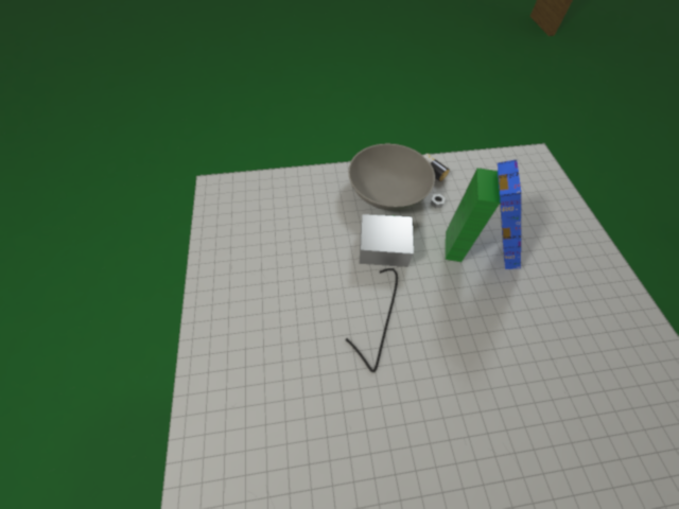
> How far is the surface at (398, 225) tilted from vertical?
90 deg
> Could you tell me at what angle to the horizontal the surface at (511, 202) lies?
90 deg
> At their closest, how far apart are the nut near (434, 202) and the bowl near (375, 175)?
2.3 cm
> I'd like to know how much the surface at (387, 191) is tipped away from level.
0 deg
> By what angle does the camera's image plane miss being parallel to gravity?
58 deg
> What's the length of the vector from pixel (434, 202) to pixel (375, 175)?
14.4 cm
